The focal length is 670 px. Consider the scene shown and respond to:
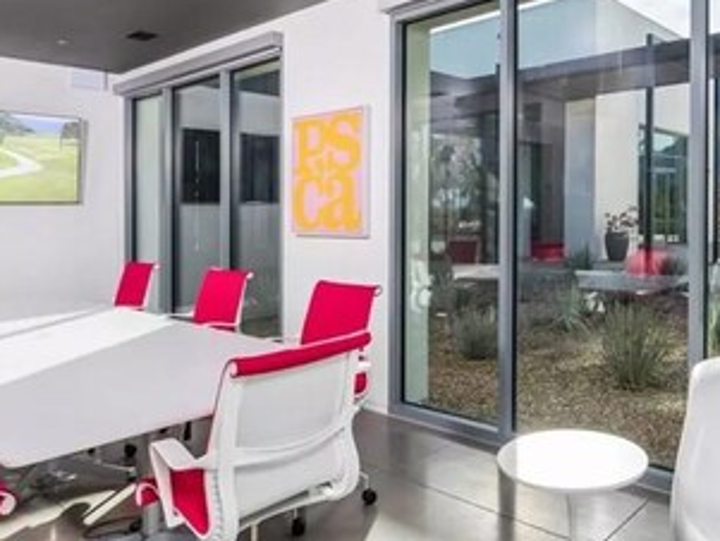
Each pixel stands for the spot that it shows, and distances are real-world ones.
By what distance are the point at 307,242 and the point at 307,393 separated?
3225 mm

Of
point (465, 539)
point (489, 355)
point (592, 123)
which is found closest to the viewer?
point (465, 539)

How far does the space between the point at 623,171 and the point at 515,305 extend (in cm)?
99

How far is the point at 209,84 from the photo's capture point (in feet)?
20.9

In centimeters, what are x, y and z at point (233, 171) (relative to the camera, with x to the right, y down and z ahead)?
(-104, -84, 602)

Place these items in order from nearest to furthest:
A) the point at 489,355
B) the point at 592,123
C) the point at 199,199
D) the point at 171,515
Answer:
the point at 171,515, the point at 592,123, the point at 489,355, the point at 199,199

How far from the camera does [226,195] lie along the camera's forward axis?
239 inches

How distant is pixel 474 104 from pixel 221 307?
2050mm

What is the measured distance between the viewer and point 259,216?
19.1 ft

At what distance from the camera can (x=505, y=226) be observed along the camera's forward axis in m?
3.82

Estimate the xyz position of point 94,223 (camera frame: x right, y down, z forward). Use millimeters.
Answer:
(-2639, -463, 7373)

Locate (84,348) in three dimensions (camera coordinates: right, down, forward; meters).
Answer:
(-1.20, 0.35, 3.23)

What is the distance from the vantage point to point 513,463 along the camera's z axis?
7.07 feet

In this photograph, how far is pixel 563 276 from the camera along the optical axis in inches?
145

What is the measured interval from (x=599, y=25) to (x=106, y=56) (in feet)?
15.8

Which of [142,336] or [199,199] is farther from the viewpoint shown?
[199,199]

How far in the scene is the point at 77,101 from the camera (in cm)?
724

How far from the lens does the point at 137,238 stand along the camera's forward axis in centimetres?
742

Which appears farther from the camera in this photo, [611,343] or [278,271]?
[278,271]

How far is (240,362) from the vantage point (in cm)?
177

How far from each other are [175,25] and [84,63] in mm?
1899

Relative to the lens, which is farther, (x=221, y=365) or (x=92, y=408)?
(x=221, y=365)

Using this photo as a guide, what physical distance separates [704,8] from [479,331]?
7.19 ft
